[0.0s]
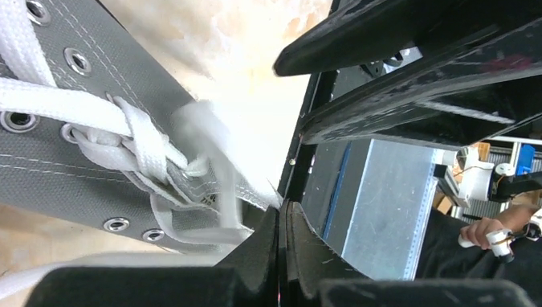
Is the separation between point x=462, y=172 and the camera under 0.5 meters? no
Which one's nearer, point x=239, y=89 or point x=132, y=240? point x=132, y=240
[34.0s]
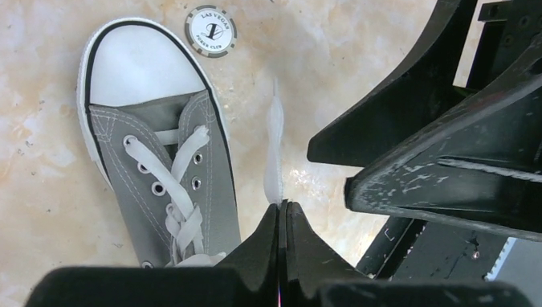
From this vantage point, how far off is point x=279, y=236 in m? 0.105
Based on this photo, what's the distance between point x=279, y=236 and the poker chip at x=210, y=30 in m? 0.213
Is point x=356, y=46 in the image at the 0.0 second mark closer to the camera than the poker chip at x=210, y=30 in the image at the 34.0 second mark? yes
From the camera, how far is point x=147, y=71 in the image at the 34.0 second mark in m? 0.215
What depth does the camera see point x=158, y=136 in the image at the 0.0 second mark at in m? 0.111
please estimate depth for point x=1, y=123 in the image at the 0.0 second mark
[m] 0.099
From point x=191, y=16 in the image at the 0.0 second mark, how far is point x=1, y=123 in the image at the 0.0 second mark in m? 0.123
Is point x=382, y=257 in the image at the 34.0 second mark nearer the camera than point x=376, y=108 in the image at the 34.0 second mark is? no
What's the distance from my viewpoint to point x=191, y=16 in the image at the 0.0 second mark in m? 0.198
